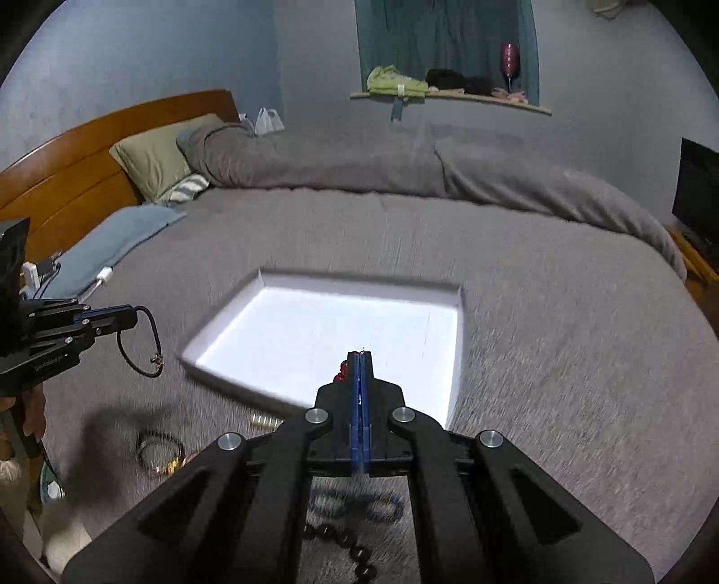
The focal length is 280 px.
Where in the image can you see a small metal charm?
(157,360)

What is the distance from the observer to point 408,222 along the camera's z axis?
553mm

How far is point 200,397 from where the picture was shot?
249mm

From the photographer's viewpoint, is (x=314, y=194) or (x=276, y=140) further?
(x=276, y=140)

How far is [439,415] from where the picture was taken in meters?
0.22

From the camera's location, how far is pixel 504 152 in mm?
714

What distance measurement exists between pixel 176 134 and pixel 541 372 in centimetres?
153.0

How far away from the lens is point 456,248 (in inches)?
17.79

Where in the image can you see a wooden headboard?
(90, 166)

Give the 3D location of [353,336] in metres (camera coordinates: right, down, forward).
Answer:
(-0.003, 0.048, 0.311)

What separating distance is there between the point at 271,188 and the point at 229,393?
78.3cm

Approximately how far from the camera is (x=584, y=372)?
216 mm

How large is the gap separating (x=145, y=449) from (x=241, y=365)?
154mm

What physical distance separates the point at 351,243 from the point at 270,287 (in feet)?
0.56

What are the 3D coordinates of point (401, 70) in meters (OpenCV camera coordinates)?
(0.433, -2.151, 1.984)

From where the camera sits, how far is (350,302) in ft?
1.18

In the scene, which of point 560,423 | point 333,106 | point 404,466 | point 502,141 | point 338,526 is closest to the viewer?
point 404,466

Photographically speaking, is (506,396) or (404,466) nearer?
(404,466)

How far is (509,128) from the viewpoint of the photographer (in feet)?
5.31
